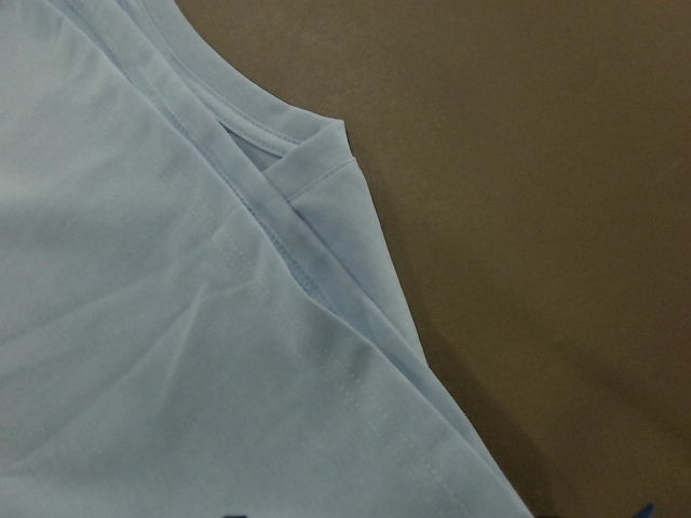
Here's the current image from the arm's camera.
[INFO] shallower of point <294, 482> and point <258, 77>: point <294, 482>
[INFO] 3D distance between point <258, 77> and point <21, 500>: 20.1 cm
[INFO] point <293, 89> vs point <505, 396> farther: point <293, 89>
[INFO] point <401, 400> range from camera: 17.6 cm
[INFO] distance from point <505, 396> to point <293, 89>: 15.5 cm
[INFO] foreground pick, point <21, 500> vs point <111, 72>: point <21, 500>
